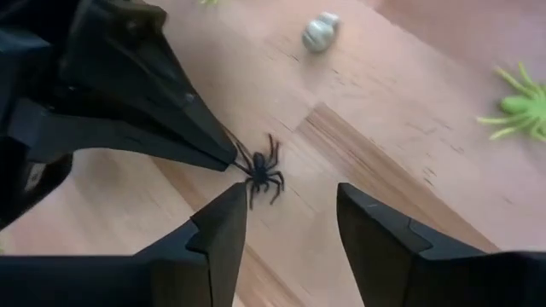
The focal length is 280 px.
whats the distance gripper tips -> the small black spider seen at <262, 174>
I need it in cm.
3.1
